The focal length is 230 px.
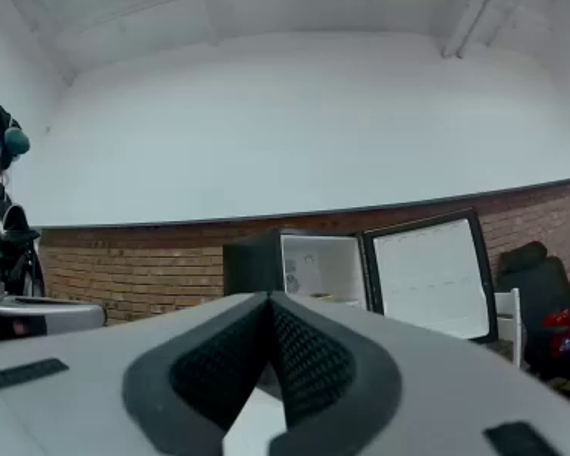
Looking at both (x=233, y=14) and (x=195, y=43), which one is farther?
(x=195, y=43)

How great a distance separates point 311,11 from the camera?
54.85 inches

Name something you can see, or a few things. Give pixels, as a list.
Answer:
- fridge (290, 263)

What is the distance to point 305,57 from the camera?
151.2 cm

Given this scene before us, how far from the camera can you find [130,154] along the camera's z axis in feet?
4.594

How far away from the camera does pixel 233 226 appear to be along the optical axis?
1399 millimetres

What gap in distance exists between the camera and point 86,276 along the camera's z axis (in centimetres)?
135.3

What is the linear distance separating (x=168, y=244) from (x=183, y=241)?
0.109 metres

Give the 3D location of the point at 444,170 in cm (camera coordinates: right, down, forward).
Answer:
(106.9, -34.7, 133.7)

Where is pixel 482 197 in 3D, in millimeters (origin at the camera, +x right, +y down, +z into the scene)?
(1412, -158, 1364)

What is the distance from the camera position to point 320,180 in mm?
1345

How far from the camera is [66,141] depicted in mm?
1440

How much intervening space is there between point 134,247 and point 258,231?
0.847 m

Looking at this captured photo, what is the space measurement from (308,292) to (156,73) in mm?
2059

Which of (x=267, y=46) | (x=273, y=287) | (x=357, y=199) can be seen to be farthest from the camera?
(x=267, y=46)

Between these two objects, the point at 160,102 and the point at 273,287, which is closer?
the point at 273,287

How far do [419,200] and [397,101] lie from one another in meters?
0.757

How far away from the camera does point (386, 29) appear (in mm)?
1552
